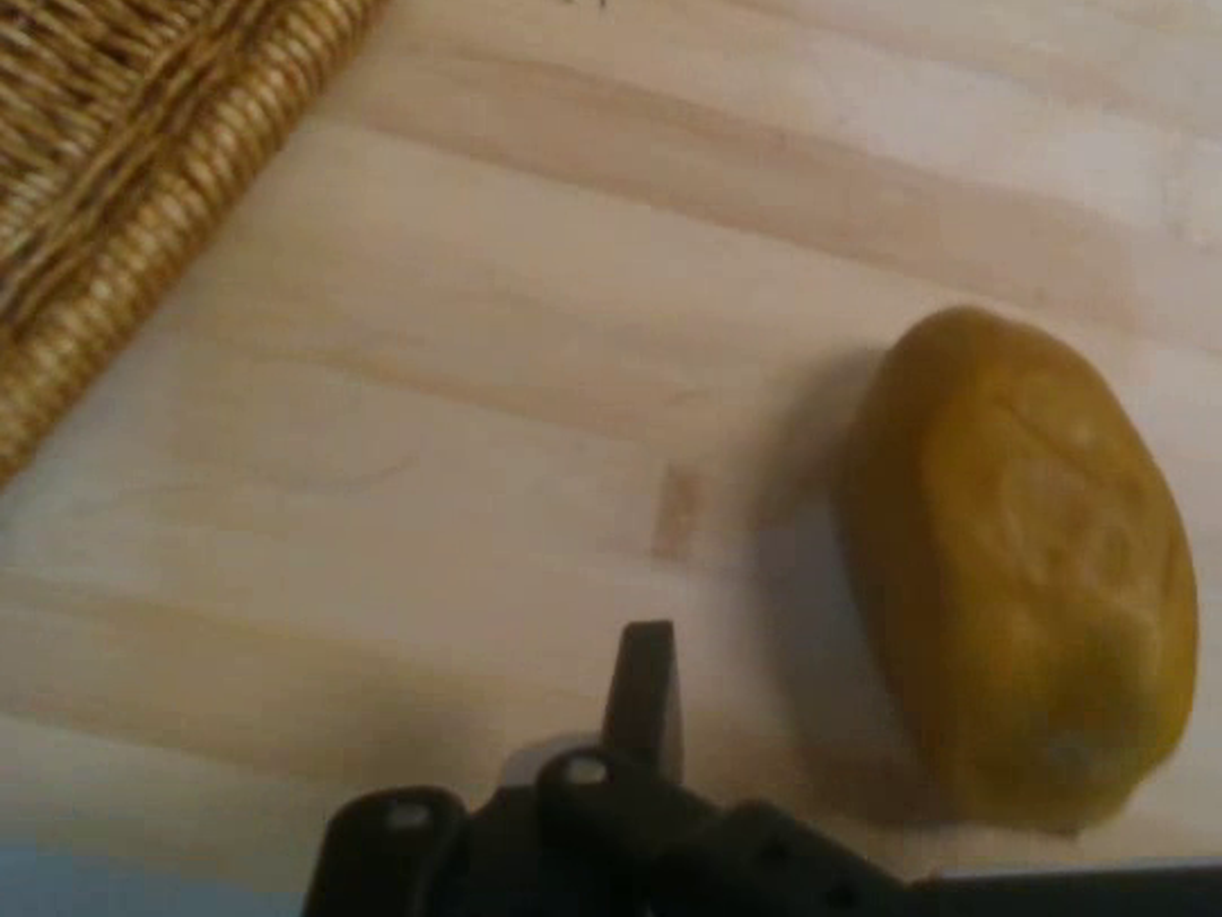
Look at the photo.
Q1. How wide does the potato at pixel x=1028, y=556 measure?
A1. 6 centimetres

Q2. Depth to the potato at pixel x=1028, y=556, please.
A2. 22 centimetres

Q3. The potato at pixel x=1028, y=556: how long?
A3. 9 centimetres

